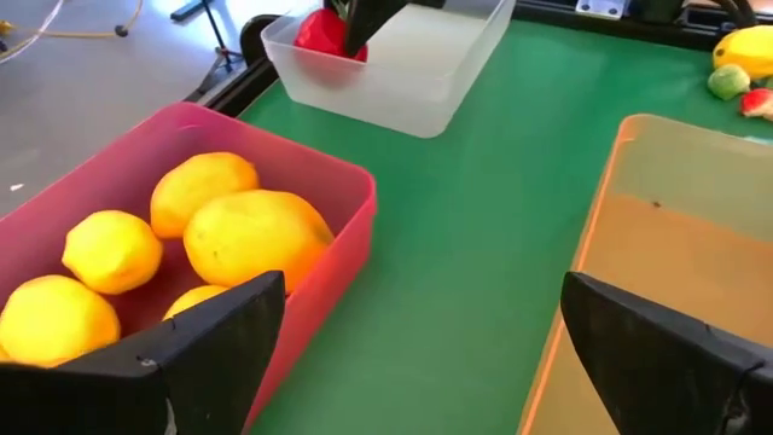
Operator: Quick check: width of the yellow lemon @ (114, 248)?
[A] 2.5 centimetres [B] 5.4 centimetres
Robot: B
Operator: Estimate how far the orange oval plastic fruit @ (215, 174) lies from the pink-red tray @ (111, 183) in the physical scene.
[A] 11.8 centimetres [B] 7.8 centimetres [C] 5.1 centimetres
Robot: B
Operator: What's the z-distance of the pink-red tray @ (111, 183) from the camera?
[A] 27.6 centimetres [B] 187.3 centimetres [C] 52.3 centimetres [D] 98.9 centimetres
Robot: A
